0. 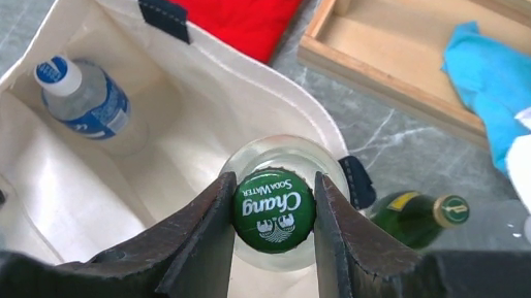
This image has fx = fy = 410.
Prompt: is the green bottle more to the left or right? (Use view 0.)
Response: right

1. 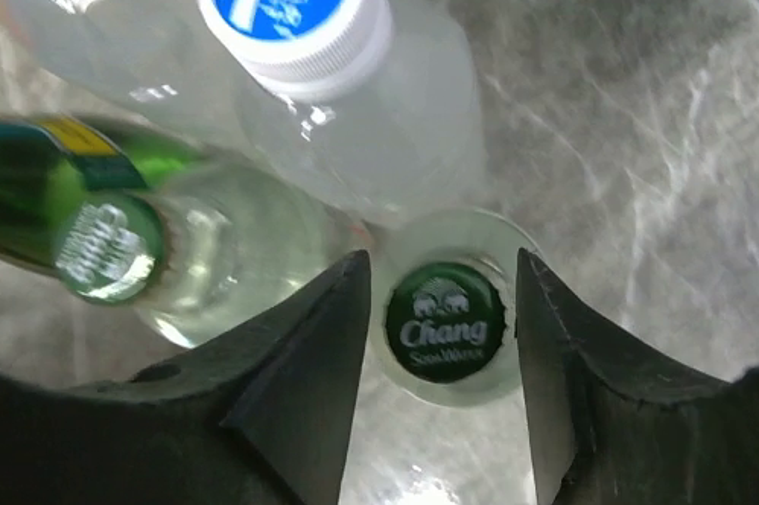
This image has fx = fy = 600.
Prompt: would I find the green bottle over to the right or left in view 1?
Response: left

